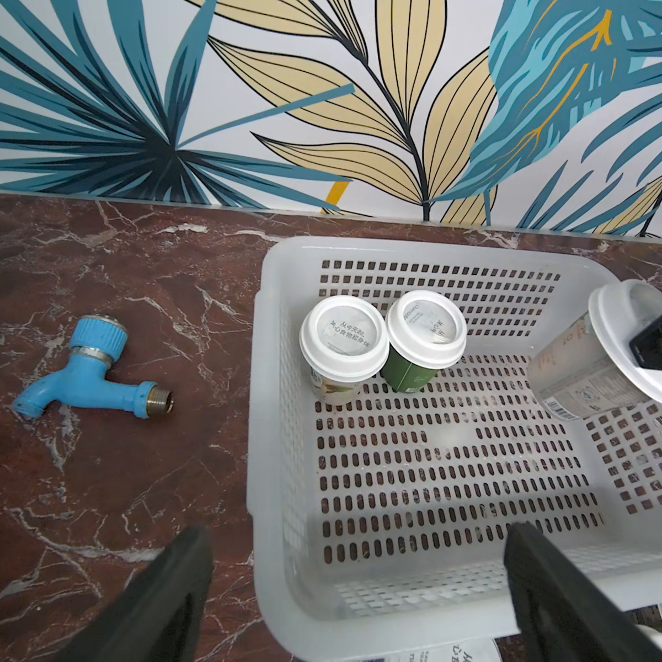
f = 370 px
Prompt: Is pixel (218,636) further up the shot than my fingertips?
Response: no

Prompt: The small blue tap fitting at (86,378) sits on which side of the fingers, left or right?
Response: left

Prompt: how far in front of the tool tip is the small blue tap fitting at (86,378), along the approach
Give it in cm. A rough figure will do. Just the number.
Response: 18

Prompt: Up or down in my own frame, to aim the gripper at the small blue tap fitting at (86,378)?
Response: down

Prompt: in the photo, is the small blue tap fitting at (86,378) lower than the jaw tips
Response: no

